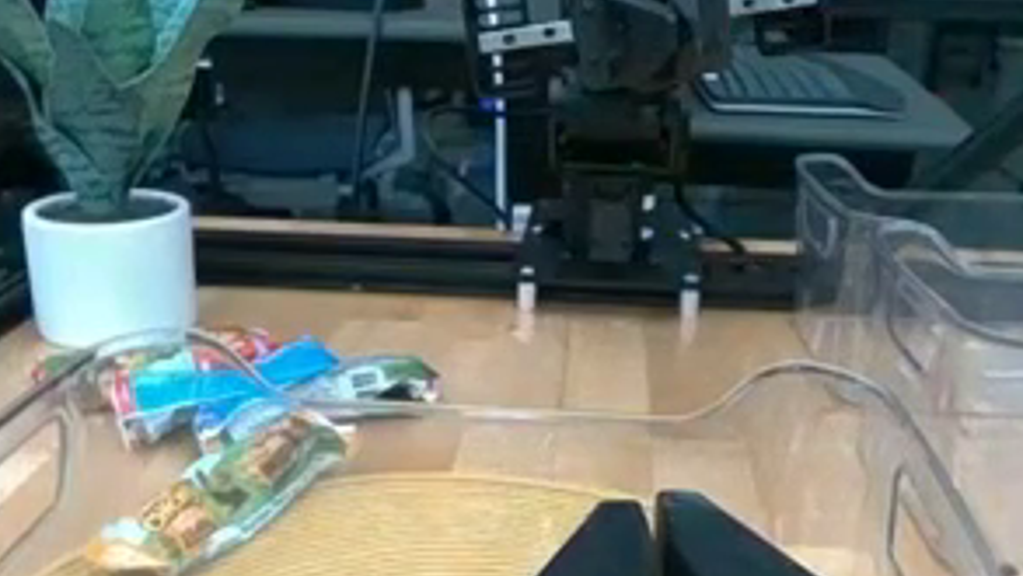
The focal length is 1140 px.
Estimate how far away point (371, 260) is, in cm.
81.3
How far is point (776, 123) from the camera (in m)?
1.05
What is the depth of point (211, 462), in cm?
47.8
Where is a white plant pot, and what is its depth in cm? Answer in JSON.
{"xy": [106, 267], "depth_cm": 65.0}
